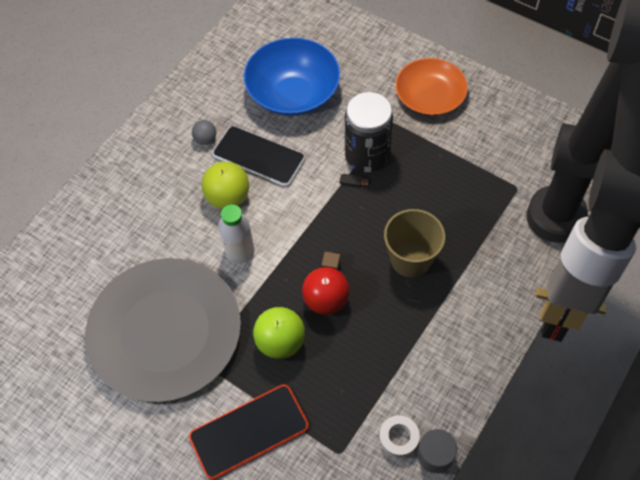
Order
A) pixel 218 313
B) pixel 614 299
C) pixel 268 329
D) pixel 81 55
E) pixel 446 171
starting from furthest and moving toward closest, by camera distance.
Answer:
pixel 81 55 → pixel 614 299 → pixel 446 171 → pixel 218 313 → pixel 268 329

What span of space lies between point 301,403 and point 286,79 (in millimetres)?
607

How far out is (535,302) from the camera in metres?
1.291

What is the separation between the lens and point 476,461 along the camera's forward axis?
1.802 m

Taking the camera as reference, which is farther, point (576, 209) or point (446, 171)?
point (446, 171)

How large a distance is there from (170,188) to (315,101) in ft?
0.988

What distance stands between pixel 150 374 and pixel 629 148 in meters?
0.746

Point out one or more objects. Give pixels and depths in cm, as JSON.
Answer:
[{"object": "bottle", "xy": [236, 235], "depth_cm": 126.2}, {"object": "cup", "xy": [413, 241], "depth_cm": 134.1}]

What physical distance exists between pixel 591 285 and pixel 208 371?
563 mm

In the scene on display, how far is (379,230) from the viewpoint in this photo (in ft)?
4.461

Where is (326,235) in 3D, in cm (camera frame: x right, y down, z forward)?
(1.1, -0.7, 135.8)

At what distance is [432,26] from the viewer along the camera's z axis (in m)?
2.412

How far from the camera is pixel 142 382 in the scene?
123.2 cm

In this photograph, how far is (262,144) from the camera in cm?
144.0

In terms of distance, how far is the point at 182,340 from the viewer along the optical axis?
1270 mm

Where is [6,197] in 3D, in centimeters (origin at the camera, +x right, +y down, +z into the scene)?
(-81.3, -11.0, 216.3)

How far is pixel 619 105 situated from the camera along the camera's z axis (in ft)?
2.875

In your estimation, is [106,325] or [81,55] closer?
[106,325]
